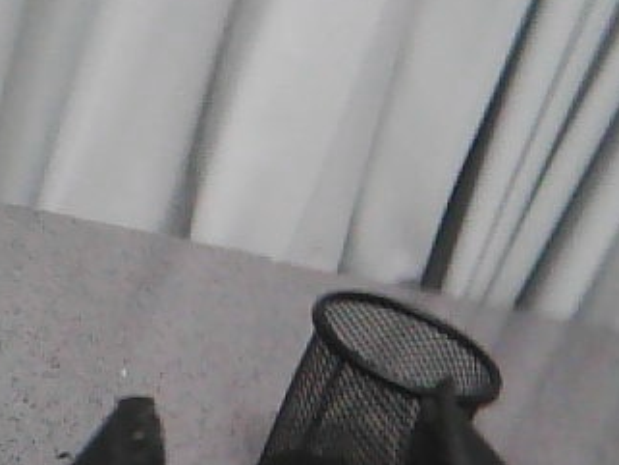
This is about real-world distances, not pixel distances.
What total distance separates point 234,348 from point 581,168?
385 mm

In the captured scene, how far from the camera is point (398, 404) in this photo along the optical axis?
0.403 metres

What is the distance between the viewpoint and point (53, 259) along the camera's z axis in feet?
1.928

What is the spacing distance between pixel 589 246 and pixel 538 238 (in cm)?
4.7

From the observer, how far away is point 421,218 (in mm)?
784

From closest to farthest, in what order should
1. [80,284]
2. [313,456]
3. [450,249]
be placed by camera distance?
[313,456] < [80,284] < [450,249]

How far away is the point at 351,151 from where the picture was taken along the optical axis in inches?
27.41

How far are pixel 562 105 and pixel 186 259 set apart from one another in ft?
1.071

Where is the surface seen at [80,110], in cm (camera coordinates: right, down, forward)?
(-15.4, -8.2, 63.3)

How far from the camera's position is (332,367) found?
0.412 m

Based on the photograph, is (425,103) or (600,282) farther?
(600,282)

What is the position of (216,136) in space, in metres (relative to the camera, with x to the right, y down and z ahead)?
(-0.067, -0.070, 0.688)

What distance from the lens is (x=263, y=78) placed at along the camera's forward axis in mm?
668

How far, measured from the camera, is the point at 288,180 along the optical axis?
698mm

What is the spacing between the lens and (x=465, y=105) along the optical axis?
74.8 centimetres

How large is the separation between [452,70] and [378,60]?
0.086 m

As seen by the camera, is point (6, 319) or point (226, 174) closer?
point (6, 319)

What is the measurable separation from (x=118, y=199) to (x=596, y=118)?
1.305 feet

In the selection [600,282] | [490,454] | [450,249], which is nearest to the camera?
[490,454]

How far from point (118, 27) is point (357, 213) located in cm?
24.7

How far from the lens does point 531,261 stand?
834mm

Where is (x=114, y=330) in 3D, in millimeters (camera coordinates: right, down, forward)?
(-110, 55, 536)
